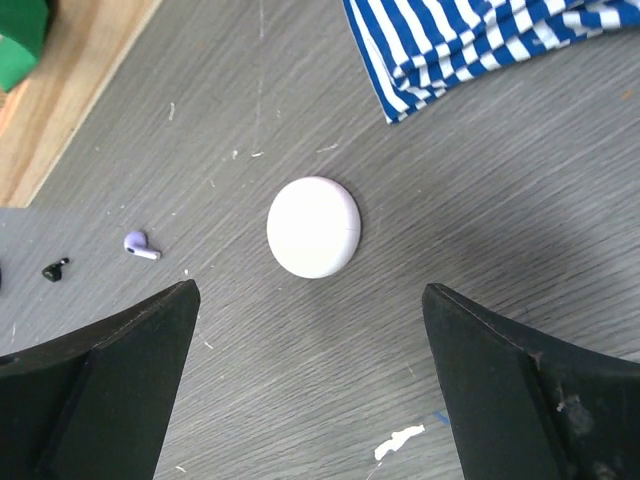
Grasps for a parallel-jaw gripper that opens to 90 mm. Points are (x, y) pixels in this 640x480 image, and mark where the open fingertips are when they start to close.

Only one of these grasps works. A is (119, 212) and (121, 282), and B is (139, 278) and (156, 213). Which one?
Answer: B

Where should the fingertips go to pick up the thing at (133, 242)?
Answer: [[143, 267], [151, 221]]

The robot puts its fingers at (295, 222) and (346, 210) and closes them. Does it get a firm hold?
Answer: No

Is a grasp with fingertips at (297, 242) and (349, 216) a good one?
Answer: No

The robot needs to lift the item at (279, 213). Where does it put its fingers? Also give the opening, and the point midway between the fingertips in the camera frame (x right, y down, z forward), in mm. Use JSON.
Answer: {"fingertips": [[317, 297], [325, 156]], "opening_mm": 71, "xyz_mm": [3, -8, 197]}

